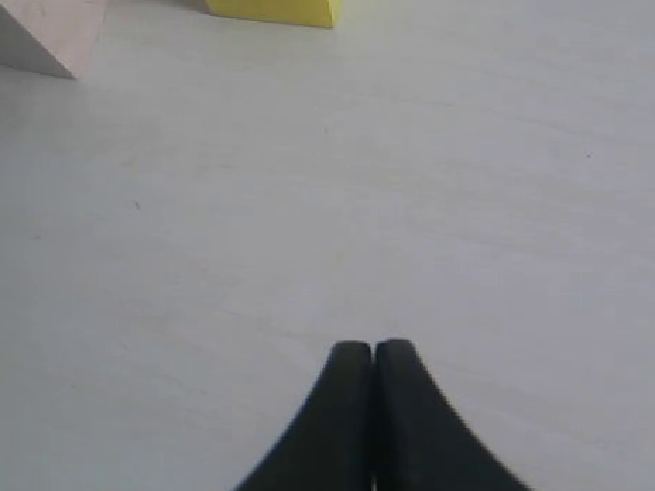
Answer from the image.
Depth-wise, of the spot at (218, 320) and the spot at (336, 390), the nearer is the spot at (336, 390).
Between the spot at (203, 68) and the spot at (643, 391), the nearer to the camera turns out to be the spot at (643, 391).
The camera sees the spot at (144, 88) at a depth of 33 centimeters.
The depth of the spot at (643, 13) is 31 centimeters.
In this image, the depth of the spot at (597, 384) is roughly 27 centimeters.
